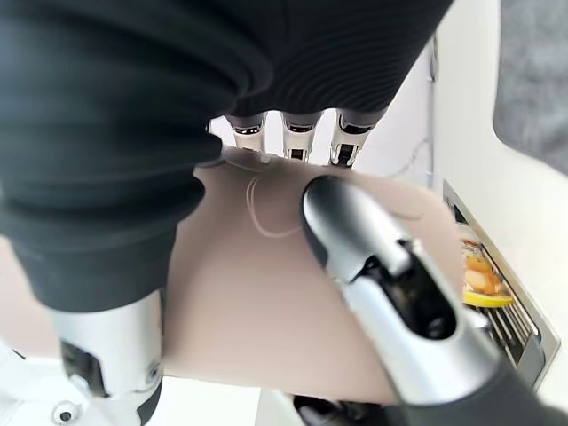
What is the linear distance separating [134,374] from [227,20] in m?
0.09

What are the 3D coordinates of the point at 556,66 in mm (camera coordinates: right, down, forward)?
(281, -160, 268)

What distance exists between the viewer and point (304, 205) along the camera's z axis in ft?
0.33

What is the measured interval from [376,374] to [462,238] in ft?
1.89

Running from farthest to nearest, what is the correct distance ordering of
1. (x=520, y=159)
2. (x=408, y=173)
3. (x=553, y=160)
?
1. (x=408, y=173)
2. (x=520, y=159)
3. (x=553, y=160)

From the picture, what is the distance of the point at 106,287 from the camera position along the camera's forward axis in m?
0.07

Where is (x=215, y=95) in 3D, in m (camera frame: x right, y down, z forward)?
(-0.011, -0.027, 0.058)

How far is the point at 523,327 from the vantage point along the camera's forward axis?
15.60 inches

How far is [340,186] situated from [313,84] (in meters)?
0.03

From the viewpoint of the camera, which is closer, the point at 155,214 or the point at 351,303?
the point at 155,214

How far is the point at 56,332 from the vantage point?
0.250ft

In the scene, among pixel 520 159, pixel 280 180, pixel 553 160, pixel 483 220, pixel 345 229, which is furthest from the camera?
pixel 483 220

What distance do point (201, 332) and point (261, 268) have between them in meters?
0.03

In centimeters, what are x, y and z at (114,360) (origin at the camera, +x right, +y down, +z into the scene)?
(-4.2, 3.6, 7.6)

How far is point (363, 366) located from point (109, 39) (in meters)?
0.12

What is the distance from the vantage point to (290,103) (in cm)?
8.8

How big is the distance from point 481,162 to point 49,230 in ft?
1.96

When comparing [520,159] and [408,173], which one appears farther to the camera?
[408,173]

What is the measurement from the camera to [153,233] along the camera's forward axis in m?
0.07

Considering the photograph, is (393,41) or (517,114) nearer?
(393,41)

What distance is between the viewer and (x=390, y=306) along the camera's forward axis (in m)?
0.07

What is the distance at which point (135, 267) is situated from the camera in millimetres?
68

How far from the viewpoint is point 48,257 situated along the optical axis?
0.199ft
